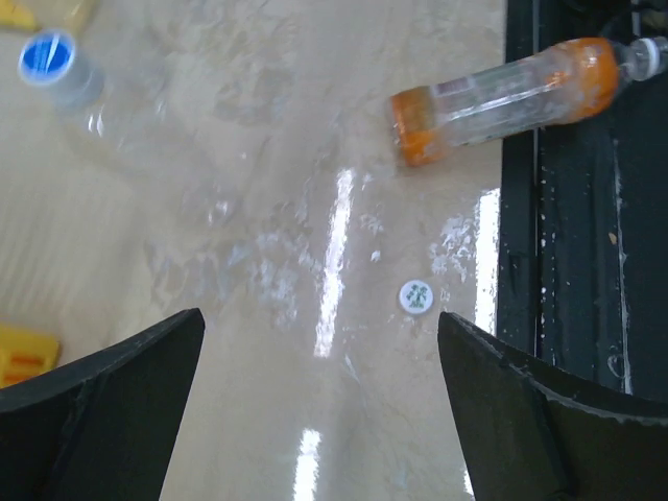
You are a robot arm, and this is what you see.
If the cap located at (54, 67) slid into the orange bottle located at (571, 80), which way would the orange bottle located at (571, 80) get knocked from the camera's view, left or right?

Right

If the image were flipped so that up becomes down, which side of the cap located at (54, 67) would the orange bottle located at (571, 80) be on, left or right?

Right

Suppose a depth sensor's output is colored so far things are bright and near things are dark. Which of the cap located at (54, 67) or the orange bottle located at (571, 80) shows up brighter?

The orange bottle

